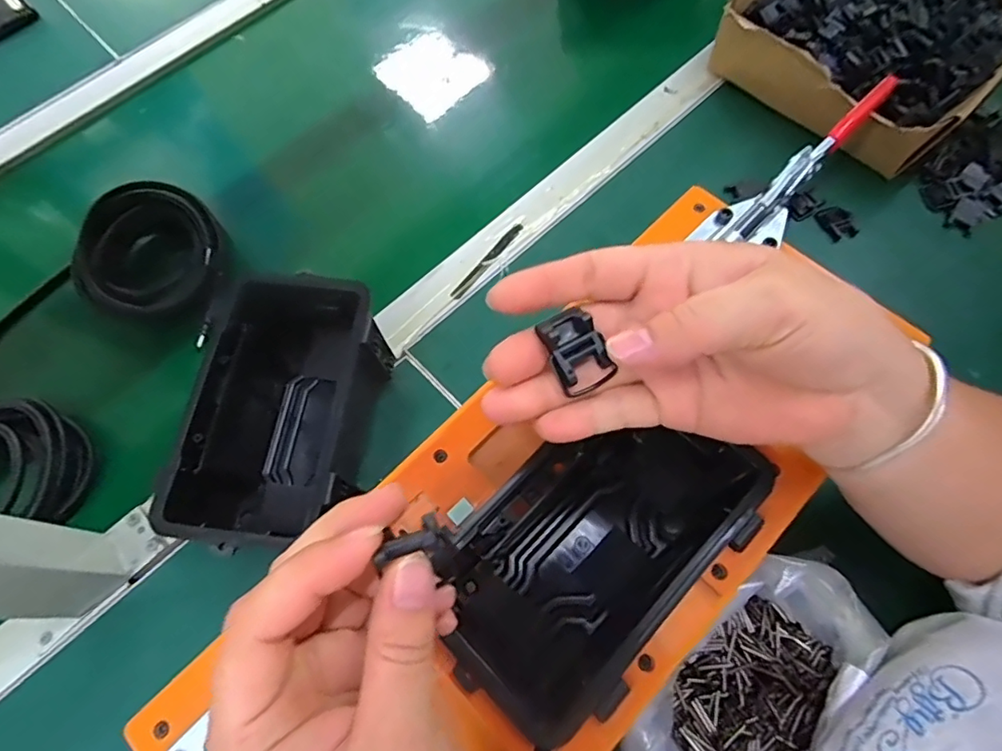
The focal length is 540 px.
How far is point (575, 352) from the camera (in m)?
0.204
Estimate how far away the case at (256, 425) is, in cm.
37.0
